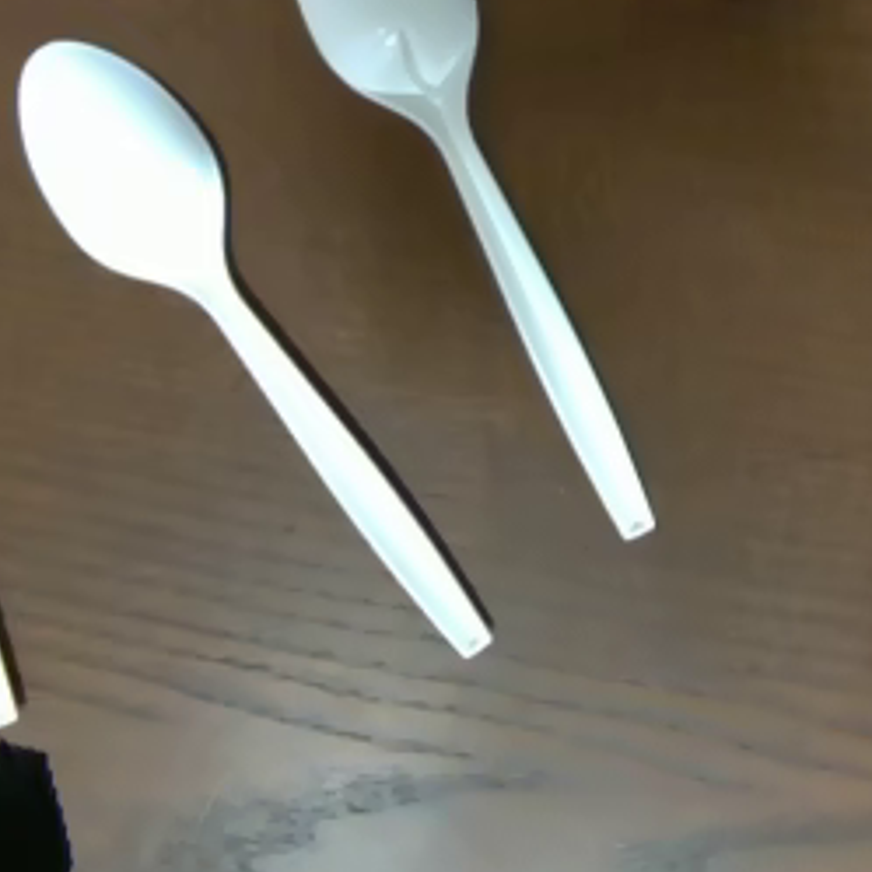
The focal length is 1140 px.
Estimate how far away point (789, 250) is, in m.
0.26
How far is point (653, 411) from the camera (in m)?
0.26
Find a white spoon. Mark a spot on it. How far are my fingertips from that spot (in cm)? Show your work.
Where the fingertips would meet: pixel (502, 811), depth: about 9.5 cm
White spoon: pixel (120, 148), depth: about 25.6 cm
Forward = object depth - fingertip depth = 25.6 - 9.5 = 16.1 cm
Right of the fingertips: about -8.8 cm
Down from the fingertips: about -9.2 cm
Straight-line distance = sqrt(forward^2 + right^2 + down^2) = sqrt(16.1^2 + (-8.8)^2 + (-9.2)^2) = 20.5 cm
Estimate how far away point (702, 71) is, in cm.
25.9
